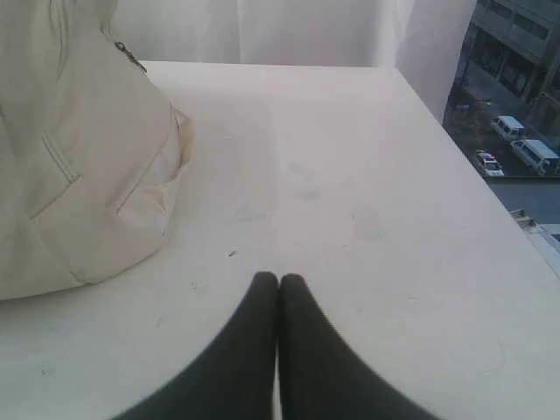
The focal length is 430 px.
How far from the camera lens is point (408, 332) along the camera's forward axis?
0.966 feet

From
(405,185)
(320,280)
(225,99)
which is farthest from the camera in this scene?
(225,99)

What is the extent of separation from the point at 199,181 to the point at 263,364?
36.2cm

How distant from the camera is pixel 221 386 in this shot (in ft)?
0.218

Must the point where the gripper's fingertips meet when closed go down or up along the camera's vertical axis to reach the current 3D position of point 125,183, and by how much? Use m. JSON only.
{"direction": "up", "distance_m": 0.039}

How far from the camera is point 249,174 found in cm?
43.9

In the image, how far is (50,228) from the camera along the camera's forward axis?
0.259 metres

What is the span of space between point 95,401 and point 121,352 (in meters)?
0.032

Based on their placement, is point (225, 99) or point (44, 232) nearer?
point (44, 232)

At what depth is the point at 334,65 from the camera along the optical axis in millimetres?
770

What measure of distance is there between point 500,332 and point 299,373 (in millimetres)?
278

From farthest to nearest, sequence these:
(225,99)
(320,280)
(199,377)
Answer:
(225,99)
(320,280)
(199,377)

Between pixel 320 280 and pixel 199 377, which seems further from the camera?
pixel 320 280

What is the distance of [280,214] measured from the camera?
15.35 inches

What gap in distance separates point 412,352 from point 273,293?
0.216 meters

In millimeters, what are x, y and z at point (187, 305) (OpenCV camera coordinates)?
(-64, 79, 304)

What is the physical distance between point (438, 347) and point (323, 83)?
1.450 ft

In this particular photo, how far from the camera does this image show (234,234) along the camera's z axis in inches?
14.41

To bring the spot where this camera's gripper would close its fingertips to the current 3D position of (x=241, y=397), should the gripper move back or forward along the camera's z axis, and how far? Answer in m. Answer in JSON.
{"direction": "back", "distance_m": 0.057}

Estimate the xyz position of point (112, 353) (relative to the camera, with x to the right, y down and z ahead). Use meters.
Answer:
(-0.104, 0.101, 0.273)

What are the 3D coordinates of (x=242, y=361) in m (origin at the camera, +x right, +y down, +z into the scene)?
(-0.006, 0.029, 0.075)

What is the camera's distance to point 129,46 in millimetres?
728

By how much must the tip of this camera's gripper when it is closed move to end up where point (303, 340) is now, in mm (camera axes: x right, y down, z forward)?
(5, -4, -38)

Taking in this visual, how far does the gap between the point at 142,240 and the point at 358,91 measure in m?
0.407

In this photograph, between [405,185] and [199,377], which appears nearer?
[199,377]

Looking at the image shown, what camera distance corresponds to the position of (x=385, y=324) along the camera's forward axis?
0.299 metres

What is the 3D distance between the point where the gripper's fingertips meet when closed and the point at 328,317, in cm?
19.2
